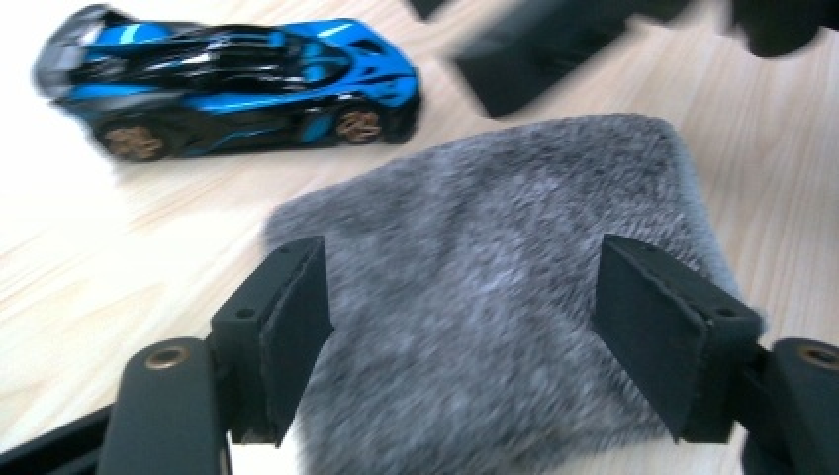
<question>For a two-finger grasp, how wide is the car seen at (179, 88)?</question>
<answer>0.055 m.</answer>
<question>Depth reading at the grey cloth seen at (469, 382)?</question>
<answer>0.123 m.</answer>
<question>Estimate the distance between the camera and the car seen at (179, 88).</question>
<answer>0.172 m.</answer>
